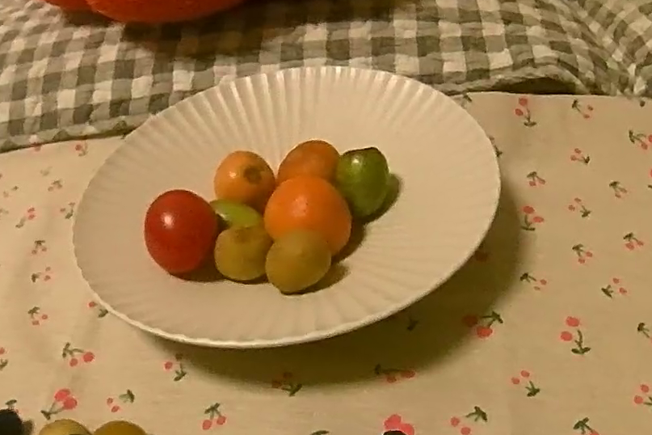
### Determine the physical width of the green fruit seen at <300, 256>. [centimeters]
About 2.9 cm across.

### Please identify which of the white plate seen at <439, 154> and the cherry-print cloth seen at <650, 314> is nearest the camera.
Pretty sure it's the cherry-print cloth.

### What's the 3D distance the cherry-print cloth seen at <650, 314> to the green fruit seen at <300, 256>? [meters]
Approximately 0.165 m.

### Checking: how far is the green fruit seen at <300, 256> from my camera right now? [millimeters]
The green fruit seen at <300, 256> sits about 254 mm away.

